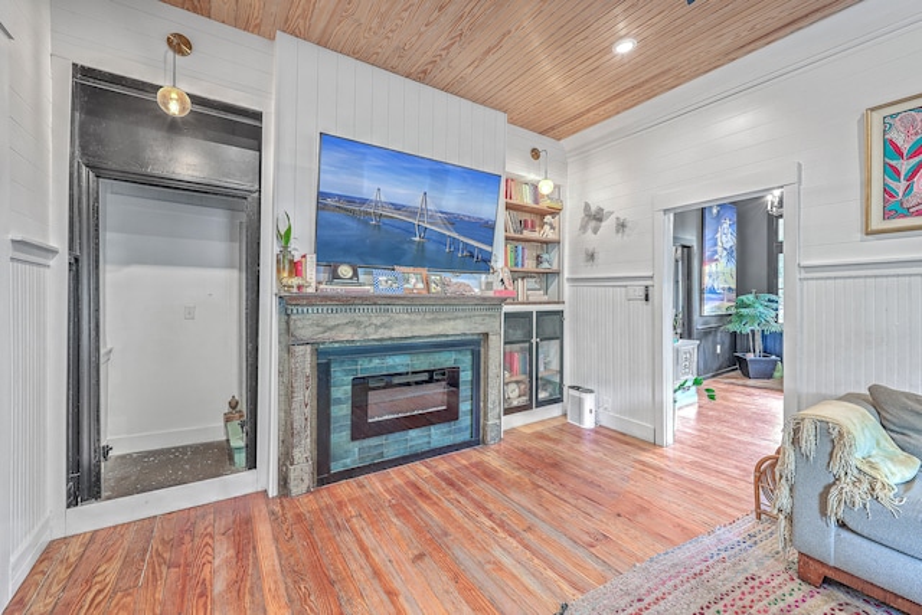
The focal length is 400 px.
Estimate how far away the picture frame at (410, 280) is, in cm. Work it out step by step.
Edge pixels: (394, 270), (427, 270)
True size ≈ 26.2 cm
Size in the image = 427 − 394 = 33 px
Distance from the camera = focal length × true size / size in the image = 400 × 26.2 / 33 = 317.6 cm
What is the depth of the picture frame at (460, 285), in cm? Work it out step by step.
Edge pixels: (442, 282), (479, 282)
True size ≈ 32.8 cm
Size in the image = 479 − 442 = 37 px
Distance from the camera = focal length × true size / size in the image = 400 × 32.8 / 37 = 354.6 cm
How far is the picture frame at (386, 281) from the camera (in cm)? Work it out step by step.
Edge pixels: (372, 281), (403, 281)
True size ≈ 23.3 cm
Size in the image = 403 − 372 = 31 px
Distance from the camera = focal length × true size / size in the image = 400 × 23.3 / 31 = 300.6 cm
